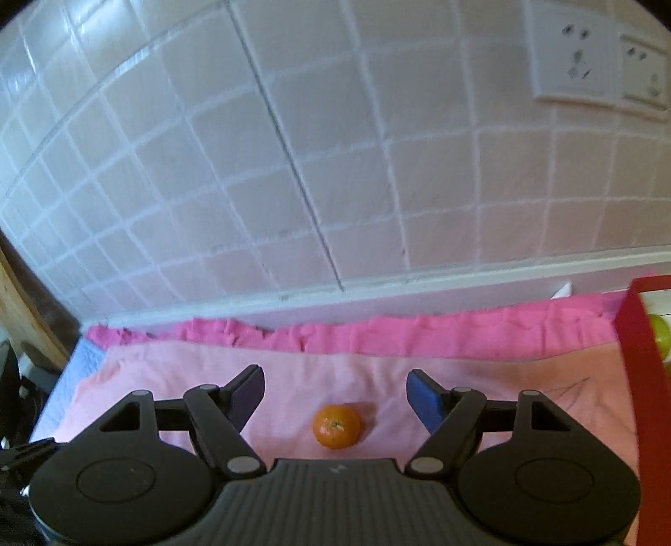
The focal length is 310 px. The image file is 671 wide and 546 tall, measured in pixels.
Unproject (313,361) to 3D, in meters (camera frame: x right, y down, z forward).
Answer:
(-0.024, 0.068, 0.325)

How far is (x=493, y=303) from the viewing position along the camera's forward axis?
1.103 feet

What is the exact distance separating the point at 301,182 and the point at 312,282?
129mm

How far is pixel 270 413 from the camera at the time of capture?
11.79 inches

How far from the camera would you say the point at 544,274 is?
30.6 centimetres

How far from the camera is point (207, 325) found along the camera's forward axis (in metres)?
0.41

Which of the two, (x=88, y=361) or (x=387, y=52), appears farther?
(x=88, y=361)

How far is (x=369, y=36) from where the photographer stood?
175 millimetres

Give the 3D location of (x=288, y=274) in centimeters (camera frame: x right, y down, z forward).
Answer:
(-5.5, -2.4, 36.7)

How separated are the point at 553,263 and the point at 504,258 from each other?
66 millimetres

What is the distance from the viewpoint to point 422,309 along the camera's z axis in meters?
0.36

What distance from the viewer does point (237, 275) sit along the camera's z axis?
14.73 inches

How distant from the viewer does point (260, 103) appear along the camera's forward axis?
8.74 inches

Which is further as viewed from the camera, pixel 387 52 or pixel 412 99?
pixel 412 99

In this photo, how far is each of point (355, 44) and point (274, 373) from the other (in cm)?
31.8

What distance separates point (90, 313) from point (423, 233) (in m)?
0.60

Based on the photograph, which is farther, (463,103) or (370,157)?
(370,157)

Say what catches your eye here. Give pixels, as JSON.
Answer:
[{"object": "white wall socket", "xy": [600, 69]}, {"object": "yellow-green fruit", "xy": [659, 338]}, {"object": "red-rimmed tray", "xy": [640, 357]}]
